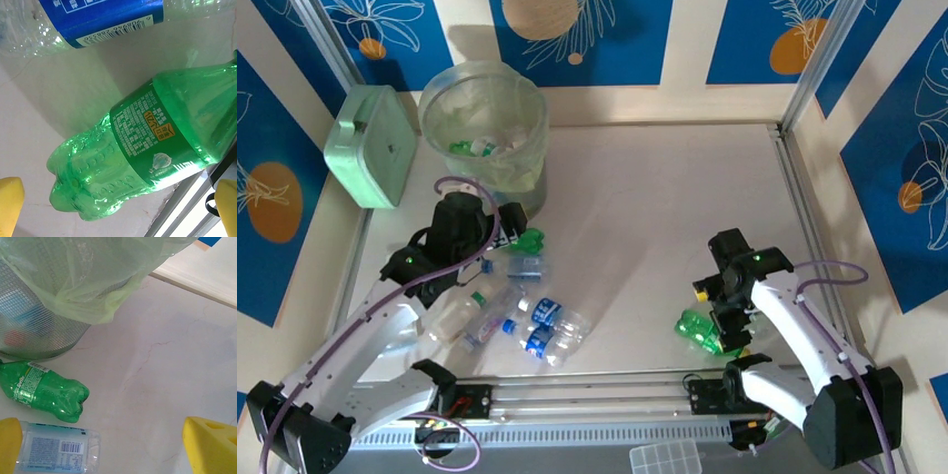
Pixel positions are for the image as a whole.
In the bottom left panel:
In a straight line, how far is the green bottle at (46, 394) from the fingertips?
18.2 cm in a straight line.
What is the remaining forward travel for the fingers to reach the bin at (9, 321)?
Roughly 13.8 cm ahead of the tips.
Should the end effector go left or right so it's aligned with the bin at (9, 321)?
I'm going with left.
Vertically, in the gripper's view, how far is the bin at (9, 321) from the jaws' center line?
Jog 1.4 cm up.
